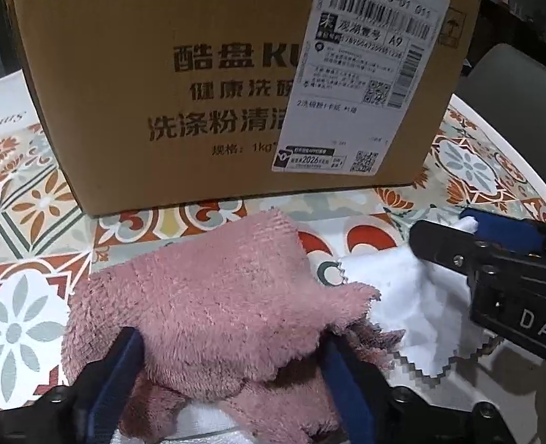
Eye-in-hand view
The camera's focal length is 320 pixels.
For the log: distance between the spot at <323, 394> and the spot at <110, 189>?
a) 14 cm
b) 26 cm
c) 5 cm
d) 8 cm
a) 14 cm

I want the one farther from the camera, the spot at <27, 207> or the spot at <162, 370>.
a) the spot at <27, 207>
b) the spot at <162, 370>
a) the spot at <27, 207>

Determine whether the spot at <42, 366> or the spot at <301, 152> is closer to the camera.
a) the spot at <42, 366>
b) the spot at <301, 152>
a) the spot at <42, 366>

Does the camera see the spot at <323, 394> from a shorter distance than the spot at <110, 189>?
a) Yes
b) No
a) Yes

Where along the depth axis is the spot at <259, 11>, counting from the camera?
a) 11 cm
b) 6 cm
a) 11 cm

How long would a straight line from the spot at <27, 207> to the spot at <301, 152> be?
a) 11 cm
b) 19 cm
b) 19 cm

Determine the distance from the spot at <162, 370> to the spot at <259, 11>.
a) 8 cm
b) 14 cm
b) 14 cm

